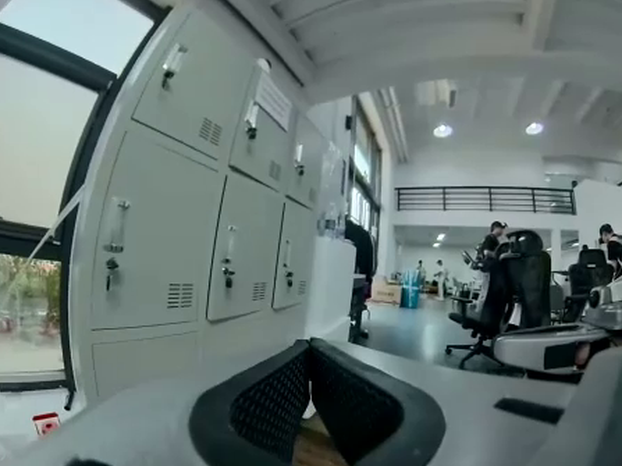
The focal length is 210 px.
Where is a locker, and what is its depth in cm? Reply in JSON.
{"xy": [246, 237], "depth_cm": 66.5}
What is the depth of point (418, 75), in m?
1.278
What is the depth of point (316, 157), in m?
1.053
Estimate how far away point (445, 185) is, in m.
5.046
